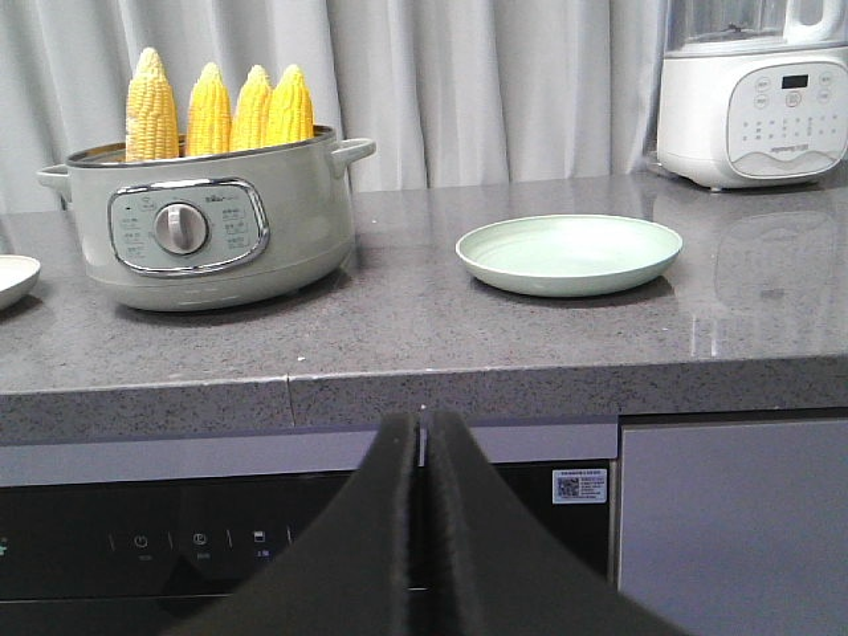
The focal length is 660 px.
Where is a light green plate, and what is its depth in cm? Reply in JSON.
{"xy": [558, 255], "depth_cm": 63.0}
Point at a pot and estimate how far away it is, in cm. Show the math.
Pixel: (231, 228)
Edges: (78, 233), (350, 210)
Apparent span = sqrt((350 - 78)^2 + (233 - 210)^2) = 273 px
Physical span ≈ 23.3 cm
Distance = focal length * physical span / apparent span = 660 * 23.3 / 273 = 56.3 cm
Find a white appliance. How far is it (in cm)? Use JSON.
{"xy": [755, 72], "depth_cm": 76.6}
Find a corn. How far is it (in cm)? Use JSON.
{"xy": [151, 111], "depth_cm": 63.4}
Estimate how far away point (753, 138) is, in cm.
79.2
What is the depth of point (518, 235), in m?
0.672
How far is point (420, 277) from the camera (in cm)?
62.9
